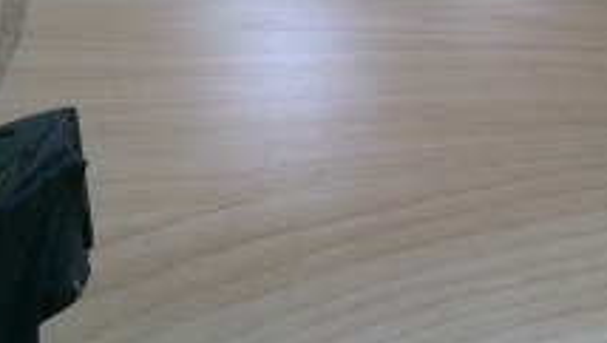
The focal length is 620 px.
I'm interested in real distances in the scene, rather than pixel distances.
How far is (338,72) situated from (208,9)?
64mm

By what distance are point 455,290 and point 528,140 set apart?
0.253ft

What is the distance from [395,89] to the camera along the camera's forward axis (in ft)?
0.758

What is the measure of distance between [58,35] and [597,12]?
0.250 meters

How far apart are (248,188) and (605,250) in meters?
0.110

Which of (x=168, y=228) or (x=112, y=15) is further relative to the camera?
(x=112, y=15)

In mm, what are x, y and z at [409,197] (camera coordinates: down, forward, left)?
(8, 192, -33)

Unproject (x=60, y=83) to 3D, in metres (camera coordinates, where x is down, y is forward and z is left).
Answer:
(-0.030, 0.210, 0.082)

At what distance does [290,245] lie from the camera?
0.174 meters

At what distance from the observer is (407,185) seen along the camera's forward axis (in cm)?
19.5

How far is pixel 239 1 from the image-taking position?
0.863 ft

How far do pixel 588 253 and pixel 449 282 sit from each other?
4.7 cm

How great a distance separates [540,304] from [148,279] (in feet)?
0.343

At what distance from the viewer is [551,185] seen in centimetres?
20.3

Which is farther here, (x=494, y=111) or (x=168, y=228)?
(x=494, y=111)

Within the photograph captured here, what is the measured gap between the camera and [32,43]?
8.81 inches

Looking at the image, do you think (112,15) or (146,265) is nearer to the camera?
(146,265)

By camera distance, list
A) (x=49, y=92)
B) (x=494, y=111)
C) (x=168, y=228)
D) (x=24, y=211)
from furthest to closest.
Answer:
(x=494, y=111), (x=49, y=92), (x=168, y=228), (x=24, y=211)

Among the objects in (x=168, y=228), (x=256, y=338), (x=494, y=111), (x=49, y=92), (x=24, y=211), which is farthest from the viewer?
(x=494, y=111)

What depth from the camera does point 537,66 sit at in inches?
10.00

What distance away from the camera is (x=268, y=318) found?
0.157 m

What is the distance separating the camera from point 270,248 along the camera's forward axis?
17.2 cm

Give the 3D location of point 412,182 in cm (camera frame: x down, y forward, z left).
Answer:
(0.3, 19.6, -3.5)
